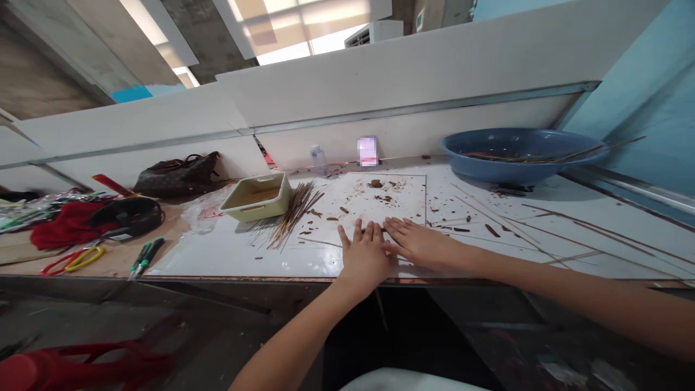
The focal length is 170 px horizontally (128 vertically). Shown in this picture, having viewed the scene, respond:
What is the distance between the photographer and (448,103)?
584 mm

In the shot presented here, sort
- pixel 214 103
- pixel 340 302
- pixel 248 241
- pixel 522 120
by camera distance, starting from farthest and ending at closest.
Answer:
1. pixel 214 103
2. pixel 522 120
3. pixel 248 241
4. pixel 340 302

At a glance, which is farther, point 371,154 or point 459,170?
point 371,154

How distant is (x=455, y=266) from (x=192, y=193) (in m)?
1.066

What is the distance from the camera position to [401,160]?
0.820 meters

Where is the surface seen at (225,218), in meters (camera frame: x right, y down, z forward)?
(-0.438, 0.112, 0.620)

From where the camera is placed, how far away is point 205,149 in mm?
881

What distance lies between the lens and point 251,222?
569 mm

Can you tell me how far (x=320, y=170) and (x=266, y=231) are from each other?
1.374ft

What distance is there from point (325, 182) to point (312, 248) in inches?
15.81

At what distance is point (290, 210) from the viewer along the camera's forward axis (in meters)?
0.578

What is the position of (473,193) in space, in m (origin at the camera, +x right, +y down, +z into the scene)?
(0.410, -0.007, 0.529)

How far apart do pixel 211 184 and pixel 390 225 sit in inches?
37.21

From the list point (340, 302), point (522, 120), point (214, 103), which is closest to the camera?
point (340, 302)

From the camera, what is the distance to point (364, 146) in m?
0.743

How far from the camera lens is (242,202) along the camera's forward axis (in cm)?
66.8

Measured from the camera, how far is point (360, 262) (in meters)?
0.296

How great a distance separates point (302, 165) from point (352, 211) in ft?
1.874

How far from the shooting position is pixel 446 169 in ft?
2.237

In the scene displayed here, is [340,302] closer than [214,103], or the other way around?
[340,302]

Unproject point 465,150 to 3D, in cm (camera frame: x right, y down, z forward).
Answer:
(48.9, -23.8, 67.8)

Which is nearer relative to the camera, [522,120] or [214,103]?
[522,120]

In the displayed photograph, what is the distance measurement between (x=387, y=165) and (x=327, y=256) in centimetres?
60.6
